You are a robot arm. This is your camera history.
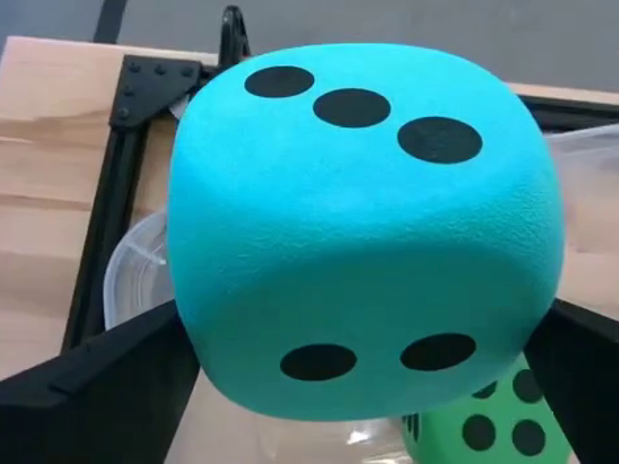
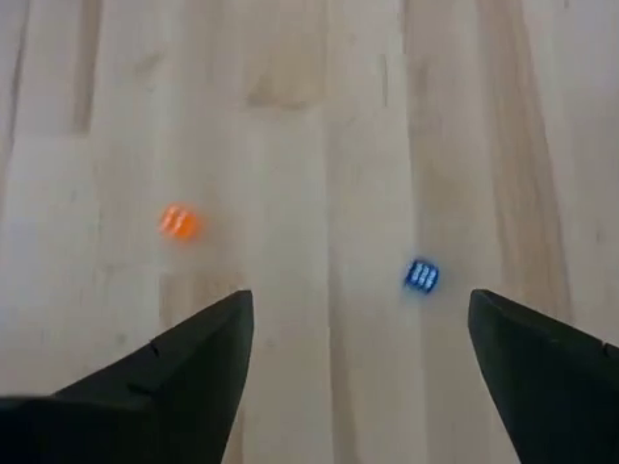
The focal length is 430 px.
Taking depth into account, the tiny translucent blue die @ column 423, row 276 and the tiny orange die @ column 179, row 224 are 13.1 cm apart.
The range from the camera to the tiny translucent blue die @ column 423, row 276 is 21.8 cm.
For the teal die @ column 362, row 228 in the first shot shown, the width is 7.3 cm.
